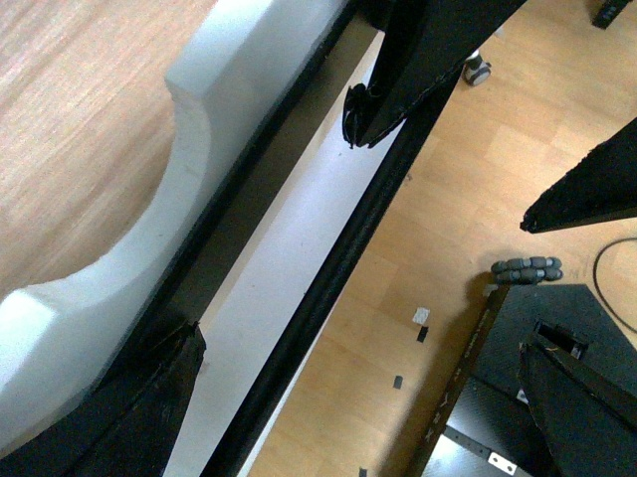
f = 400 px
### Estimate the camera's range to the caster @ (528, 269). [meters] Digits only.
0.835

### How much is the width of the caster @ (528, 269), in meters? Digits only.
0.055

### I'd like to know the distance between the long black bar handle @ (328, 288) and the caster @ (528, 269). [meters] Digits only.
0.856

